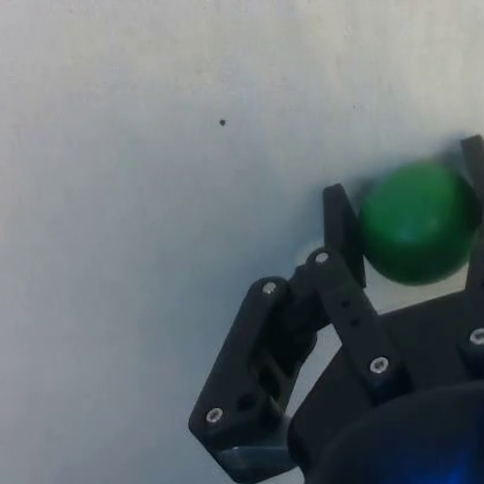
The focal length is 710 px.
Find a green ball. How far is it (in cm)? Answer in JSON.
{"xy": [418, 222], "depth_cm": 24.0}
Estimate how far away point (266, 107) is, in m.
0.249
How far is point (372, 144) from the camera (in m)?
0.256
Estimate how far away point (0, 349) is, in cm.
32.5
